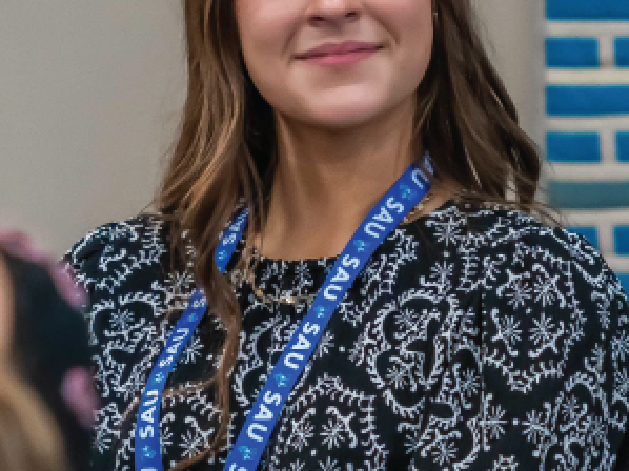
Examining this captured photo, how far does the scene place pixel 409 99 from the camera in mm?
5169

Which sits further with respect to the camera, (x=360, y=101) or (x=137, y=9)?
(x=137, y=9)

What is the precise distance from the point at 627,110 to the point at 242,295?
2894 mm

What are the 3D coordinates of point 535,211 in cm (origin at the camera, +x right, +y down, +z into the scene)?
(31, -3, 510)

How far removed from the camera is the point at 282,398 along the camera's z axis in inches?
179

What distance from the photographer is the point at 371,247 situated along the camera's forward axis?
4.82 m

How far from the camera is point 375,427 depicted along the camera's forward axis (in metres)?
4.50

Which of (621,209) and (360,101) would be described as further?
(621,209)

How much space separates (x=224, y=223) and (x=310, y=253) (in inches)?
6.9

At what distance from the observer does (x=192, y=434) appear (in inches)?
182

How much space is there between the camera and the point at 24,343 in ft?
7.91

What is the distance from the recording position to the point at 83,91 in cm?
747

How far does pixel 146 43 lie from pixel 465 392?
3534 millimetres

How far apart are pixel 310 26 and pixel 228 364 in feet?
1.89

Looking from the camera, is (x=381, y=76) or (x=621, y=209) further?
(x=621, y=209)

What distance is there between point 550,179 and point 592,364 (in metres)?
3.19

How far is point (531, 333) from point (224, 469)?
1.39 ft

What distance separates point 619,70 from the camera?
771 centimetres

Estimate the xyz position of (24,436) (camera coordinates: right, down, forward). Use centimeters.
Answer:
(-18, 13, 229)

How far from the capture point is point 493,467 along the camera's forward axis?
173 inches

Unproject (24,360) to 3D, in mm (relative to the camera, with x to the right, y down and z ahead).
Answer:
(-191, 82, 2397)
